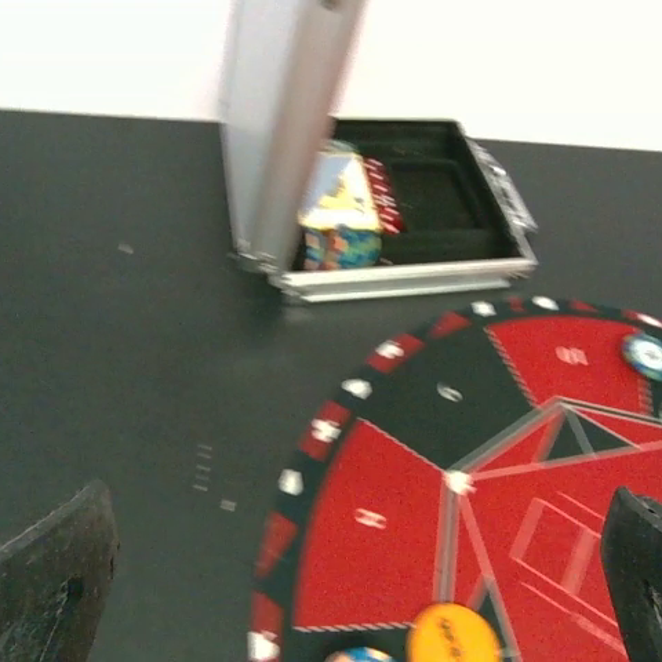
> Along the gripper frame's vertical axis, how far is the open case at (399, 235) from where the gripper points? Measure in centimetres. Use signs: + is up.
-4.9
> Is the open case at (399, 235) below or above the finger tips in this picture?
above
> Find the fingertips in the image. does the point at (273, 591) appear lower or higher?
lower
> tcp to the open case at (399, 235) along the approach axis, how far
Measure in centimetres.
37.2
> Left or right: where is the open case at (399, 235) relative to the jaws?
right
